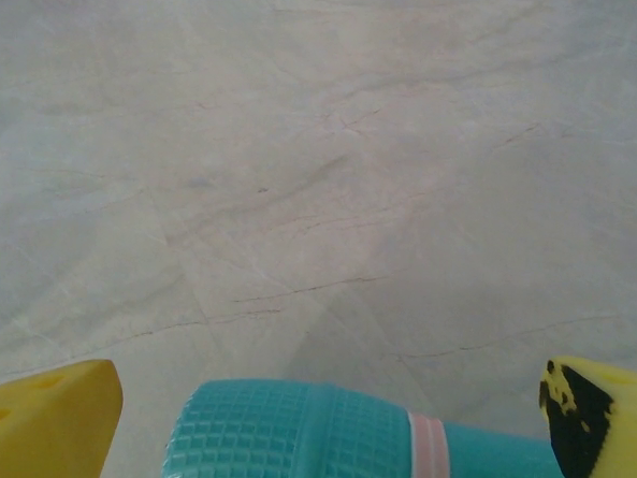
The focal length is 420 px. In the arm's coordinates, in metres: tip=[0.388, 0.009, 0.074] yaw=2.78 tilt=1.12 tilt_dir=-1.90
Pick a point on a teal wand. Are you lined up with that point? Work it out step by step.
Teal wand: at (306, 435)
Where the gripper would land, going straight down: (334, 404)
Offset right in the image ≈ -0.007 m
Offset up in the image ≈ -0.008 m
Image right, in the arm's axes = (cos(yaw), sin(yaw)) = (cos(2.78), sin(2.78)) = (-0.935, 0.354)
Image up, in the arm's axes = (-sin(yaw), cos(yaw)) = (-0.354, -0.935)
Move = offset right × image right + offset up × image up = -0.007 × (-0.935, 0.354) + (-0.008) × (-0.354, -0.935) = (0.009, 0.005) m
New position = tip + move = (0.388, 0.009) + (0.009, 0.005) = (0.397, 0.014) m
Distance to move = √(0.009² + 0.005²) = 0.010 m
Lined up (within 0.02 m)? 0.010 < 0.02, so yes
